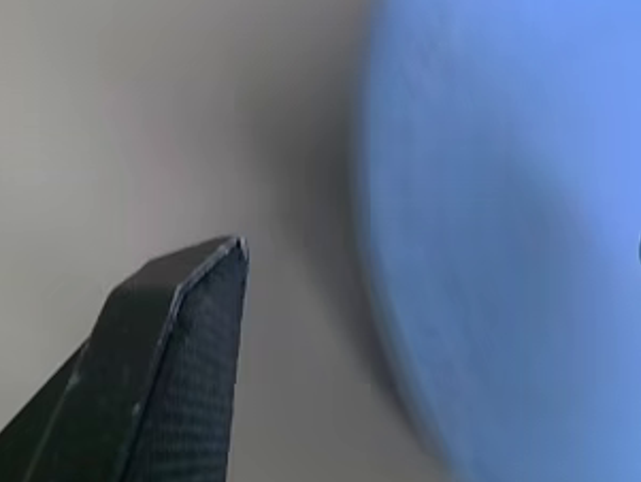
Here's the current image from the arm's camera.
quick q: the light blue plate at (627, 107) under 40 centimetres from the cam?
yes
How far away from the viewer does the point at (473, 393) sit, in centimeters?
About 13.6 centimetres.
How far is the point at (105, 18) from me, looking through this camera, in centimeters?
Estimated at 15.2 centimetres.
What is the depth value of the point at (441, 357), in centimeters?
Close to 13.7 centimetres.
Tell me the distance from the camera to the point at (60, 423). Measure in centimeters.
Depth: 6.7 centimetres.
